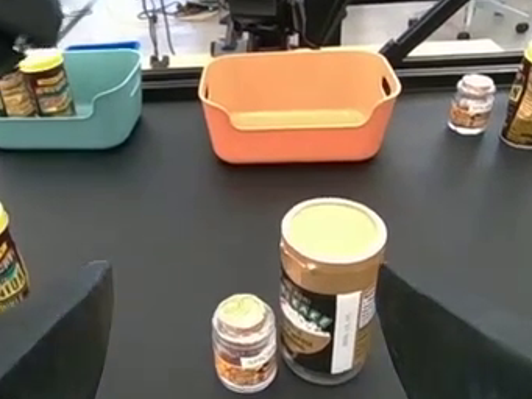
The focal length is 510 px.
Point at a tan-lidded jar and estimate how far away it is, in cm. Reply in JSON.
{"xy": [334, 231], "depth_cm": 29.1}
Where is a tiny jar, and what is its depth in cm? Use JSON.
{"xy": [244, 323], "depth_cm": 30.9}
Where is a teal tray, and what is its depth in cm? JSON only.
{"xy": [102, 69], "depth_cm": 68.7}
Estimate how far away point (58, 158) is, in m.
0.616
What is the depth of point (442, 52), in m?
0.744
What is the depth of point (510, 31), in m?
3.045
